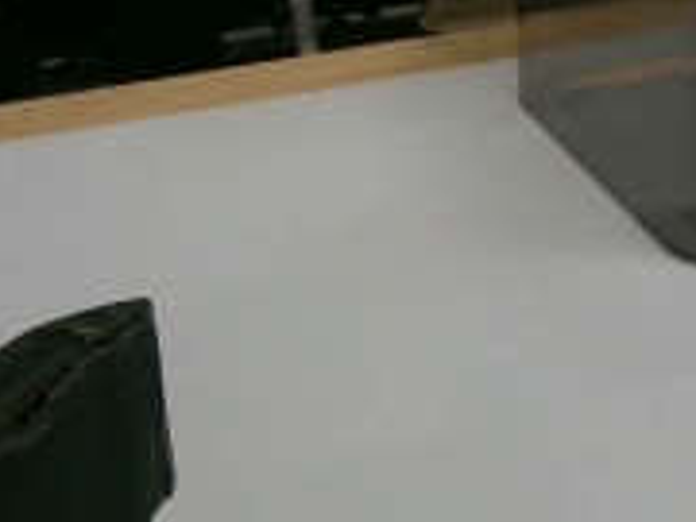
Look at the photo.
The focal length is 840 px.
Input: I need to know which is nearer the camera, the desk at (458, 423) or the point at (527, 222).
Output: The desk at (458, 423)
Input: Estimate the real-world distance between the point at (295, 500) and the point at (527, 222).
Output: 0.143 meters
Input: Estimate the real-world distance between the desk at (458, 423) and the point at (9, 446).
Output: 0.175 meters
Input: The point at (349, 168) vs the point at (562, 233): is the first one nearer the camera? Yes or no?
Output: No
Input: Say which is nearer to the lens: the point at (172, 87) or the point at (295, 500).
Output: The point at (295, 500)
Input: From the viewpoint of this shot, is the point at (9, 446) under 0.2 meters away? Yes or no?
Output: Yes
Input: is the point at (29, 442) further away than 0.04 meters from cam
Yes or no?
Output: Yes
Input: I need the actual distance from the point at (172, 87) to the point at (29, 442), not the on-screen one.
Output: 0.445 meters
